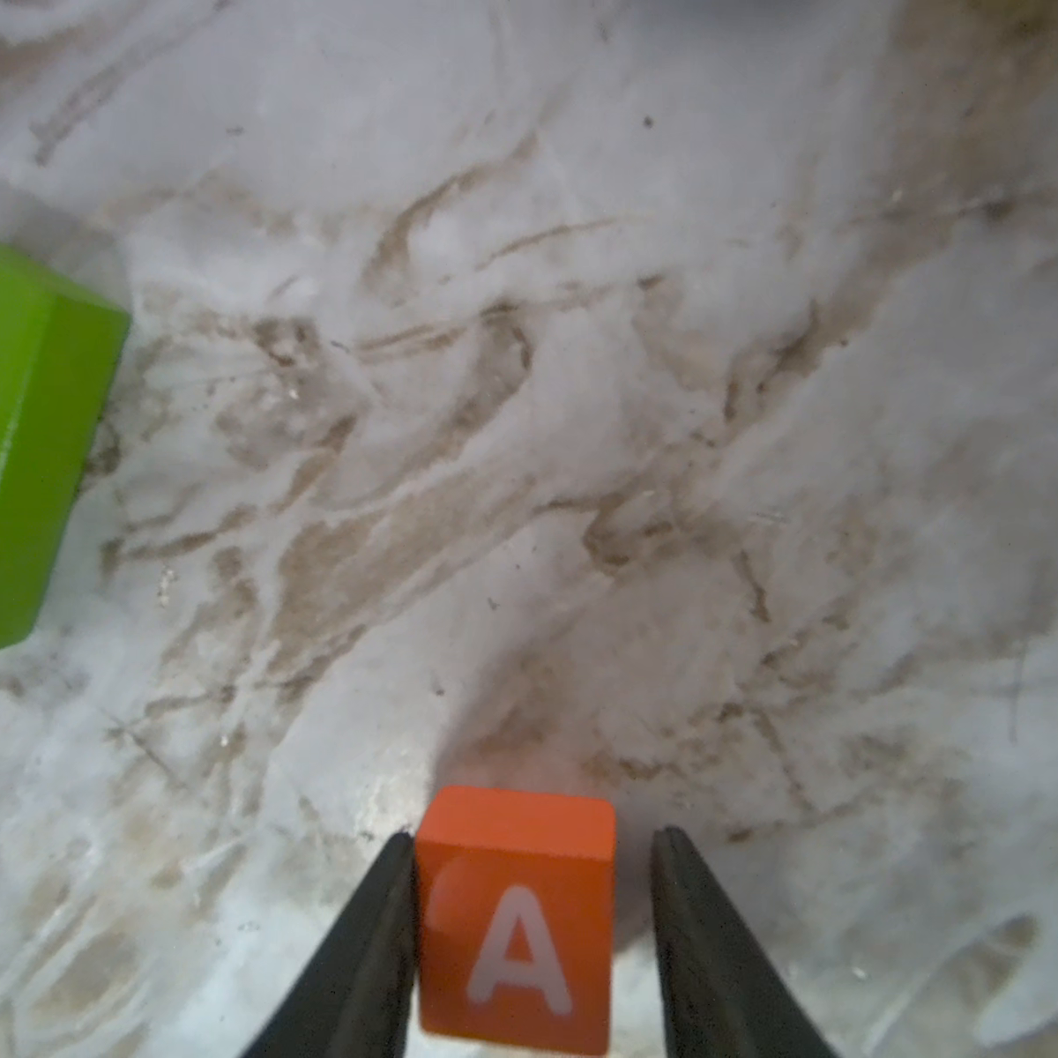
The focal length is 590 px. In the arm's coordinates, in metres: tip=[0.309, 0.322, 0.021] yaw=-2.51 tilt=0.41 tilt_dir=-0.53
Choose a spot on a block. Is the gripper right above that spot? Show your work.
Block: pixel (517, 925)
Spot straight below the gripper: (541, 865)
Offset right in the image ≈ 0.000 m
Offset up in the image ≈ 0.003 m
Image right, in the arm's axes = (cos(yaw), sin(yaw)) = (cos(-2.51), sin(-2.51)) = (-0.807, -0.590)
Image up, in the arm's axes = (-sin(yaw), cos(yaw)) = (0.590, -0.807)
Move = offset right × image right + offset up × image up = 0.000 × (-0.807, -0.590) + 0.003 × (0.590, -0.807) = (0.002, -0.002) m
New position = tip + move = (0.309, 0.322) + (0.002, -0.002) = (0.311, 0.320) m
Distance to move = √(0.002² + (-0.002)²) = 0.003 m
Lined up (within 0.02 m)? 0.003 < 0.02, so yes
